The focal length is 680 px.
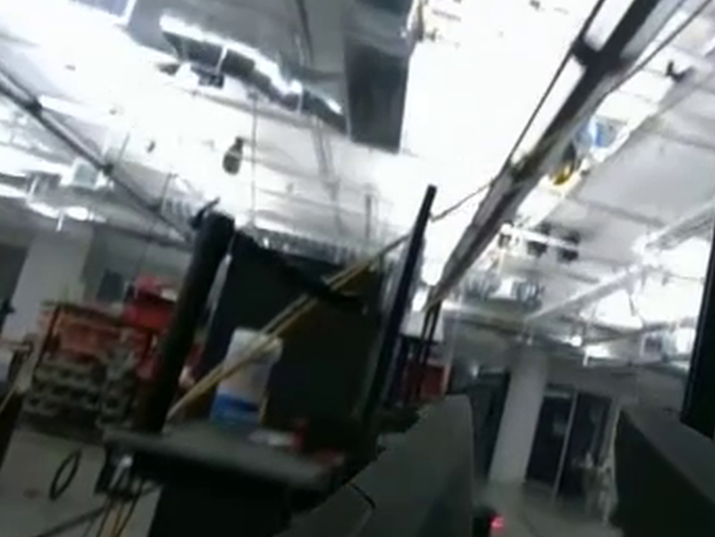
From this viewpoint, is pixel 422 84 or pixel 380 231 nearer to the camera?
pixel 422 84

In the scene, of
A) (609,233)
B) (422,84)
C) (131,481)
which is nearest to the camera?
(131,481)

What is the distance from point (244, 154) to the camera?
468.5 cm

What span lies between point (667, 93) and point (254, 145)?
2.605 meters

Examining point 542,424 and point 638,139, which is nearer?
point 638,139

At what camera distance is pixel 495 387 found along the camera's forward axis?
4669mm

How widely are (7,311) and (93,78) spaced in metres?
1.766

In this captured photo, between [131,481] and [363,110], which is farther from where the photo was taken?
[363,110]

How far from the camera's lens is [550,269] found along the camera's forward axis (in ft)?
15.363

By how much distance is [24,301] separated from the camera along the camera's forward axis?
516.5 centimetres

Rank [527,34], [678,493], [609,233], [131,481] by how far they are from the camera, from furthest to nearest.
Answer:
[609,233], [527,34], [131,481], [678,493]

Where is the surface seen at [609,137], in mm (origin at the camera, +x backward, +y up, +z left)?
(-3431, 693, -1316)

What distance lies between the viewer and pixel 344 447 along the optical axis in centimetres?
126.9

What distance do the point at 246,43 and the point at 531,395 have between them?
2.856 m

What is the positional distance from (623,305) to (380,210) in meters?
1.900

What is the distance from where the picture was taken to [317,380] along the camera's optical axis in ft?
4.884

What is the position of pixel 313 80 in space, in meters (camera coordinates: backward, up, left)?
(-3.733, 0.983, 0.211)

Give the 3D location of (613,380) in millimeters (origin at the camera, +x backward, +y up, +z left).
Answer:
(-4633, -806, -1838)

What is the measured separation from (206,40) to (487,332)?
2.566 meters

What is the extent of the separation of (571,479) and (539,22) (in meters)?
3.000

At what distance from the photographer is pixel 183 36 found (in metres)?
3.758

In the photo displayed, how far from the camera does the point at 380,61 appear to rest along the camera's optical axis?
339.1 centimetres

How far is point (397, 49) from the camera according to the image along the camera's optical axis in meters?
3.270
